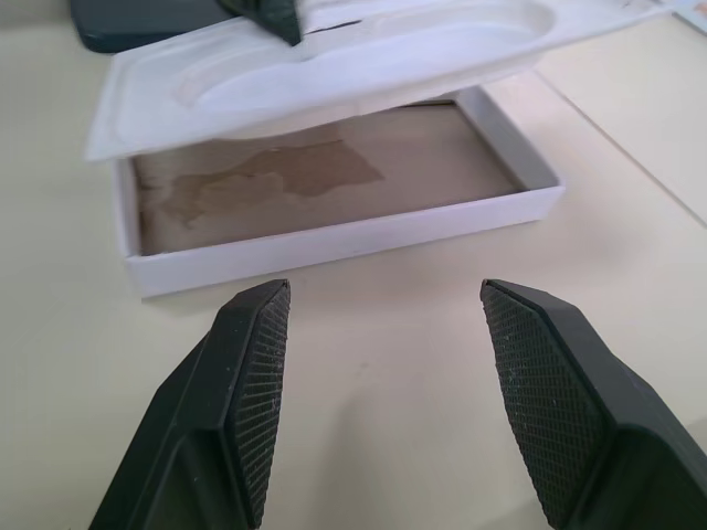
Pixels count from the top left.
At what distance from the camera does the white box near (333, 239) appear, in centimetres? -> 18 cm
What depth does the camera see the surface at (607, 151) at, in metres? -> 0.29 m
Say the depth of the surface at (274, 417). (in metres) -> 0.08 m
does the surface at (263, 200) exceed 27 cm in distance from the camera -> No
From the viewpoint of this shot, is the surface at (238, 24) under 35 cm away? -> Yes
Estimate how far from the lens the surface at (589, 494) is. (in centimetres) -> 6 cm
